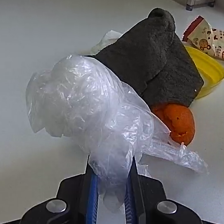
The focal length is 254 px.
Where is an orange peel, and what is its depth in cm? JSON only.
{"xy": [176, 123], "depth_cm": 18.6}
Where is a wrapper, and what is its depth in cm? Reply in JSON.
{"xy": [210, 38], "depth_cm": 29.7}
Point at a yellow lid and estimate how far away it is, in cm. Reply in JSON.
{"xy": [210, 74], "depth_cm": 25.2}
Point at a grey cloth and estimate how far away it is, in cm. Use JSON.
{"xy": [152, 61], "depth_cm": 20.1}
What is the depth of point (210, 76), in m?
0.249
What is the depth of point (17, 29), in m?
0.323
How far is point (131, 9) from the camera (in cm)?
39.4
